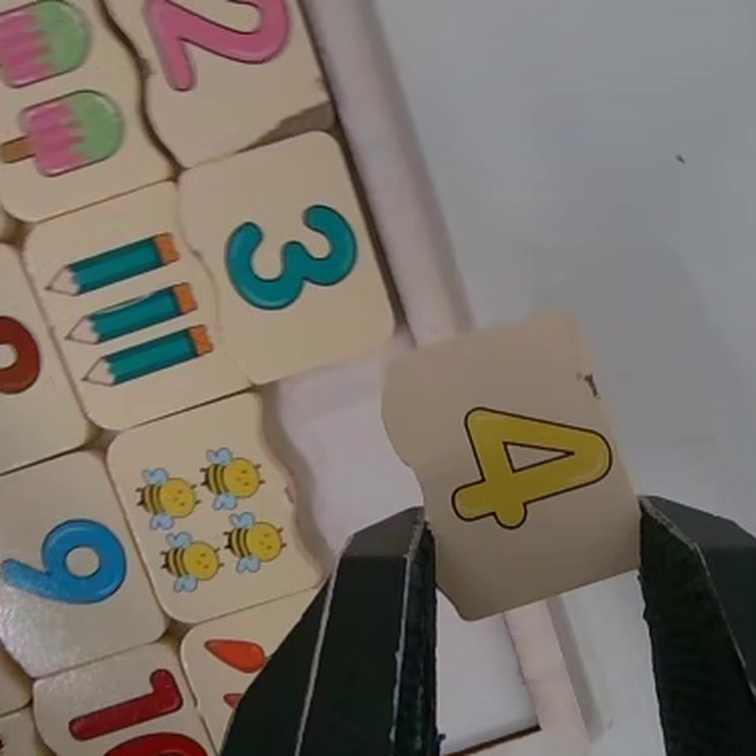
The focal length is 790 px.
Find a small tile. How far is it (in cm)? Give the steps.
Location: (202, 484)
Edges: (181, 416), (244, 607)
Size in pixels = √((244 - 181)² + (607 - 416)²) = 201 px
Actual size ≈ 3.5 cm
Distance from the camera = focal length · actual size / size in pixels = 790 · 3.5 / 201 = 13.8 cm
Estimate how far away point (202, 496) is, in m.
0.14
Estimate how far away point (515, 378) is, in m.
0.10
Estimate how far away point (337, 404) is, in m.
0.14
